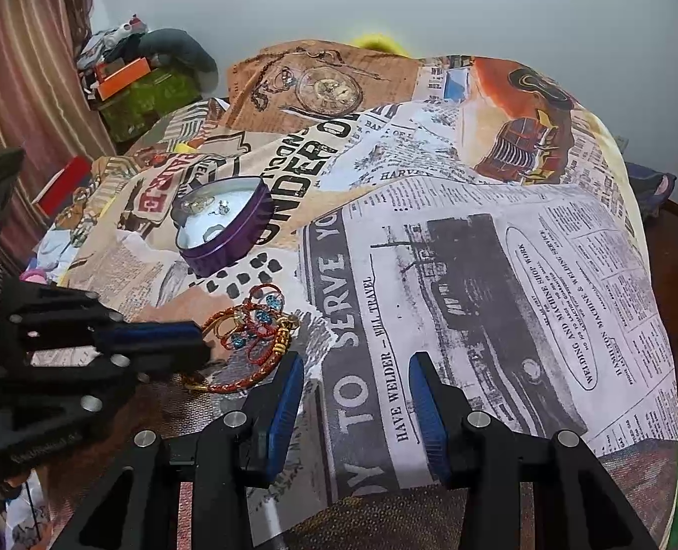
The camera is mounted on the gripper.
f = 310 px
Operator: When you look at this picture and think about how far things are from the camera, which would you say is nearer, point column 282, row 440 or the newsprint bedspread near column 487, row 254?
Robot: Point column 282, row 440
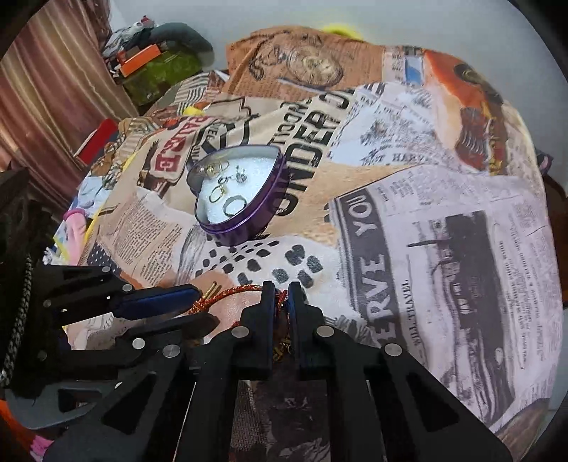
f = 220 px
Operator: When you look at this picture and think about how far things are from the camera, which would you say is nearer, point column 387, row 218 or point column 447, row 120?
Robot: Point column 387, row 218
